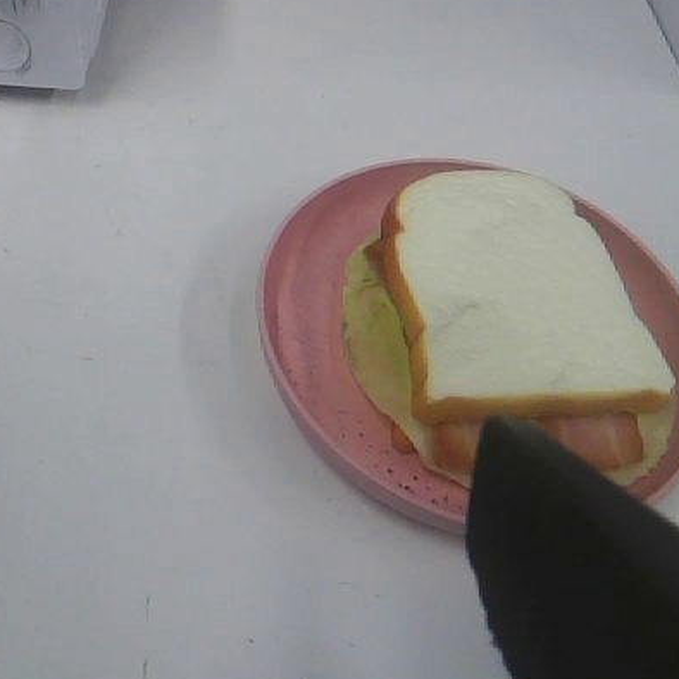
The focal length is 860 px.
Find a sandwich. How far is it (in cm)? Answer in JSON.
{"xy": [486, 304], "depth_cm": 38.6}
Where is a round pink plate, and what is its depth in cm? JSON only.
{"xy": [336, 218], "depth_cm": 45.7}
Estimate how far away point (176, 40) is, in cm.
57.4
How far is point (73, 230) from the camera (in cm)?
46.7
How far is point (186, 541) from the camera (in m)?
0.362
